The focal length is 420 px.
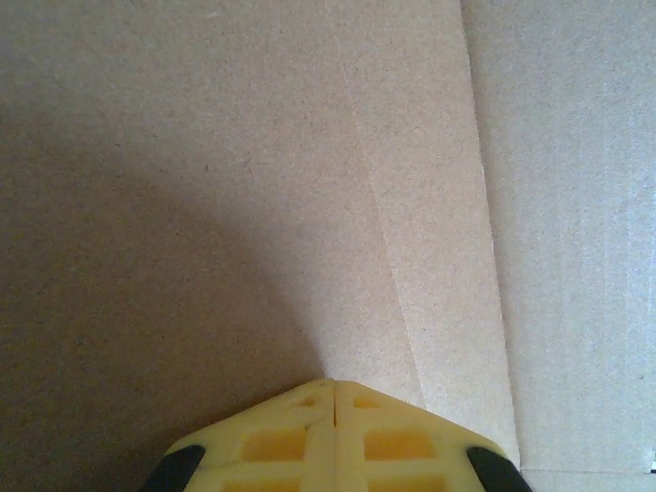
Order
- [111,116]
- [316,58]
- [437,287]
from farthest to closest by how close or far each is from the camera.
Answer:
1. [437,287]
2. [316,58]
3. [111,116]

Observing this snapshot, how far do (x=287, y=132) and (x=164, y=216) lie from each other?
2.9 centimetres

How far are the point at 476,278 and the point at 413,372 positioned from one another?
0.041m

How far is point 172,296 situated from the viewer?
0.229 ft

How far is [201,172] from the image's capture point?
0.071 m

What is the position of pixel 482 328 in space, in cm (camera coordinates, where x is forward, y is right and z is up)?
(14.8, 5.5, -2.9)

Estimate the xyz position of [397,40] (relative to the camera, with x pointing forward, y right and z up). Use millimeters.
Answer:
(99, 17, 49)

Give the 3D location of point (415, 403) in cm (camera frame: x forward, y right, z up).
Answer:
(12.4, 2.6, -4.7)

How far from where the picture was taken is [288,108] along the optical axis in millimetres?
81

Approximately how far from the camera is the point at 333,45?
0.283ft

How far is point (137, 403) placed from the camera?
68 mm

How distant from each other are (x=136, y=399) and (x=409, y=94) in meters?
0.090

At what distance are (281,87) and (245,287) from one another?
3.9 cm

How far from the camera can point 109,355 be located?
64 millimetres

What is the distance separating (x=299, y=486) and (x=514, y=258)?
0.119m

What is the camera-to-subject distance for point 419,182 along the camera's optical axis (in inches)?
4.41

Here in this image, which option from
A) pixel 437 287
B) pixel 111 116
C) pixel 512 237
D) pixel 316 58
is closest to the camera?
pixel 111 116

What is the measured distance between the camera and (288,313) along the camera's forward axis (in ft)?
0.287

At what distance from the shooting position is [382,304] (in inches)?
4.25

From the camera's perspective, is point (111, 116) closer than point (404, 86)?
Yes

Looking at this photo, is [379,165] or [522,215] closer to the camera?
[379,165]

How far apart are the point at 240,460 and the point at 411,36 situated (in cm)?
9.9

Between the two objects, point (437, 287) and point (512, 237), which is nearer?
point (437, 287)
